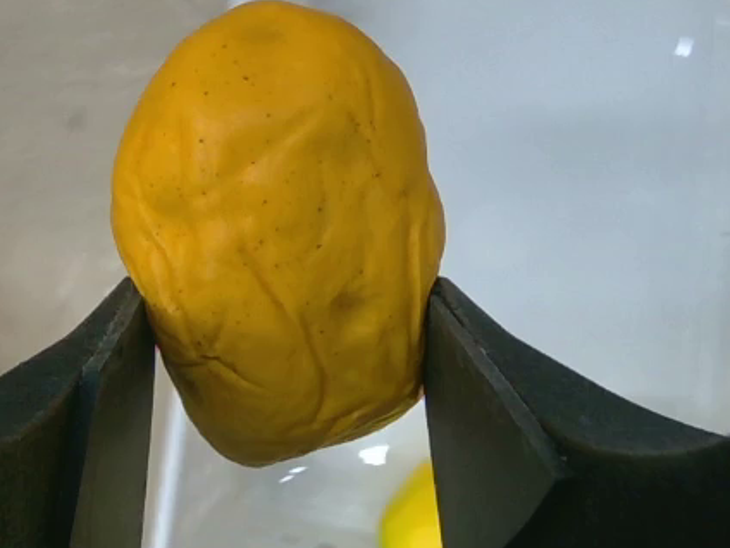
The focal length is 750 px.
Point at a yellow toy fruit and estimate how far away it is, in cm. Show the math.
Pixel: (276, 204)
Edge pixels: (217, 18), (348, 438)
Span in the image = √((348 − 217)² + (438 − 18)²) = 440 px
Physical span ≈ 7.7 cm
Distance = focal length × physical span ÷ span in the image = 750 × 7.7 ÷ 440 = 13.1 cm
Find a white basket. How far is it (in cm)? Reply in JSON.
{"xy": [631, 23], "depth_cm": 32.0}
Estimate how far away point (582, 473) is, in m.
0.066
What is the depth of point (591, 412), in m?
0.083
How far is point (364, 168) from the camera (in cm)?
12.7
